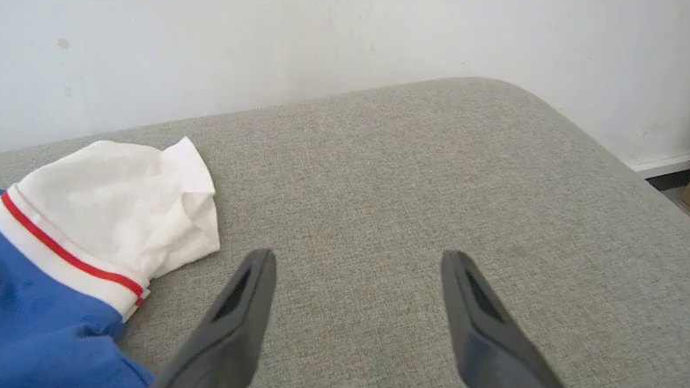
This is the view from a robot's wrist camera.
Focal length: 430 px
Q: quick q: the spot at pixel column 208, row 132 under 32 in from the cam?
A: yes
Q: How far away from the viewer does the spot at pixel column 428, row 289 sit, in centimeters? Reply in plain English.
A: From the lens, the spot at pixel column 428, row 289 is about 21.9 cm away.
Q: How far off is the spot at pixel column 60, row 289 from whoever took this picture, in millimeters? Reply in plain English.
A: The range from the camera to the spot at pixel column 60, row 289 is 212 mm.
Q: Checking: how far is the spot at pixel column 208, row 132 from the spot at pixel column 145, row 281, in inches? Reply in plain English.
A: Going straight from the spot at pixel column 208, row 132 to the spot at pixel column 145, row 281 covers 7.1 in.
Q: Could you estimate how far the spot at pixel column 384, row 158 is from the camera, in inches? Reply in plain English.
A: In camera coordinates, the spot at pixel column 384, row 158 has a depth of 12.4 in.
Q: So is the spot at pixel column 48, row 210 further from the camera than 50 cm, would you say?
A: no
